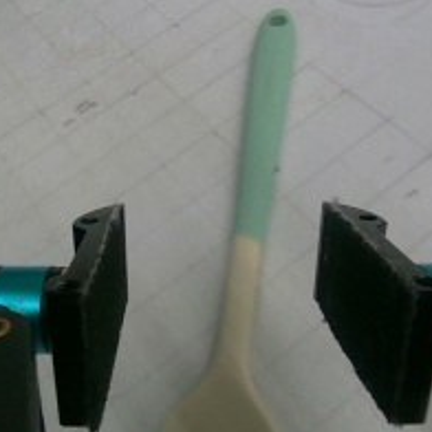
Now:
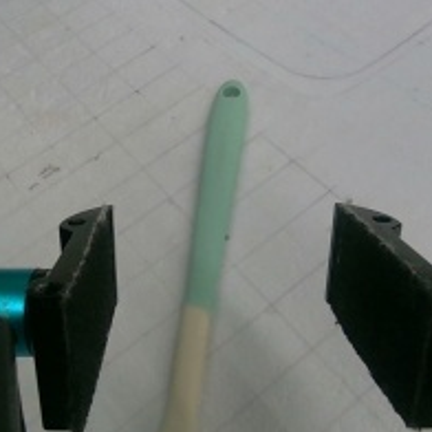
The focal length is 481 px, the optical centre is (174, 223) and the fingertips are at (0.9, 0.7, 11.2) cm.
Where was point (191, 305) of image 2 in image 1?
[241, 236]
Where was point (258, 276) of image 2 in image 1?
[311, 208]
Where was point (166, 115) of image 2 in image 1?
[208, 47]
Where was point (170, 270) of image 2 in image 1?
[217, 202]
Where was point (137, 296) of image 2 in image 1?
[182, 229]
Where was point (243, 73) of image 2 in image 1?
[289, 3]
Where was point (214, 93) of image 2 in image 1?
[259, 23]
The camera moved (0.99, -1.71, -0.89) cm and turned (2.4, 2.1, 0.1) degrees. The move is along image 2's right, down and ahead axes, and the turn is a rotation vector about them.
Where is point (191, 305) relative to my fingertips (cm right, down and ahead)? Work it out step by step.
In image 1: (241, 236)
Lens distortion: small
Corrected for the turn = (241, 236) rotated by (-2.4, -2.1, -0.1) degrees = (223, 256)
Parallax in y = 256 - 305 = -49 px
Pixels from centre = 256 - 223 = 33 px
Depth = (focal length * move down - pixels from centre * move ahead) / parallax = (481 * (-1.71) - 33 * (-0.89)) / (-49) = (-822.51 - (-29.37)) / (-49) = -793.14 / (-49) = 16.2 cm
Right of the camera = (x - centre x) * depth / focal length = (191 - 174) * 16.2 / 481 = 0.6 cm
Down from the camera = (y - centre y) * depth / focal length = (305 - 223) * 16.2 / 481 = 2.8 cm
From the fingertips = (right, down, depth) - fingertips = (0.6, 2.8, 16.2) - (0.9, 0.7, 11.2) = (-0.3, 2.1, 5.0) cm
Between the fingers? no
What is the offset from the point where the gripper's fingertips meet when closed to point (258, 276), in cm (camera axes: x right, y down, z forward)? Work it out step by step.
In image 1: (311, 208)
Lens distortion: small
Corrected for the turn = (311, 208) rotated by (-2.4, -2.1, -0.1) degrees = (292, 228)
Parallax in y = 228 - 276 = -48 px
Pixels from centre = 228 - 223 = 5 px
Depth = (focal length * move down - pixels from centre * move ahead) / parallax = (481 * (-1.71) - 5 * (-0.89)) / (-48) = (-822.51 - (-4.45)) / (-48) = -818.06 / (-48) = 17.0 cm
Right of the camera = (x - centre x) * depth / focal length = (258 - 174) * 17.0 / 481 = 3.0 cm
Down from the camera = (y - centre y) * depth / focal length = (276 - 223) * 17.0 / 481 = 1.9 cm
From the fingertips = (right, down, depth) - fingertips = (3.0, 1.9, 17.0) - (0.9, 0.7, 11.2) = (2.1, 1.2, 5.8) cm
Between the fingers? no
